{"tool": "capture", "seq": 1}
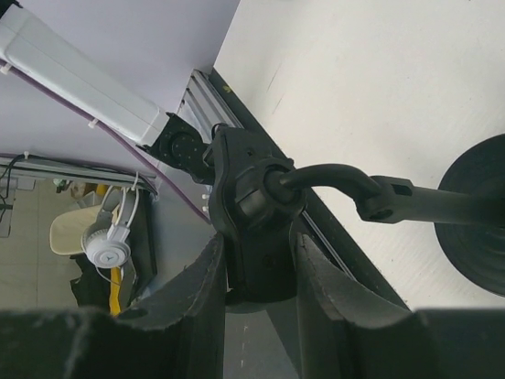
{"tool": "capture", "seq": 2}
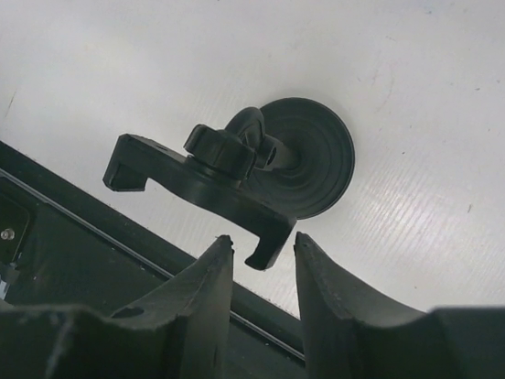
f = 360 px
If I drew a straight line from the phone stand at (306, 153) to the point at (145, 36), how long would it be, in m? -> Just about 0.204 metres.
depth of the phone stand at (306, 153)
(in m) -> About 0.318 metres from the camera.
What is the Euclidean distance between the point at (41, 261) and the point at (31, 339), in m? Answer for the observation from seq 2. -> About 0.436 metres apart.
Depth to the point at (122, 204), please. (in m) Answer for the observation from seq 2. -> It's roughly 0.382 metres from the lens.
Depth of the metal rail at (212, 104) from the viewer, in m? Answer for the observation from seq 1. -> Depth: 0.676 metres.
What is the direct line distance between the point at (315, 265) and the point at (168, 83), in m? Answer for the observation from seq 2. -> Estimated: 0.306 metres.
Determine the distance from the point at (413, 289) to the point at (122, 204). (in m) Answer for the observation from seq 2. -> approx 0.301 metres
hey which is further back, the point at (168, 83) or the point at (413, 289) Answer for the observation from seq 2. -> The point at (168, 83) is deeper.
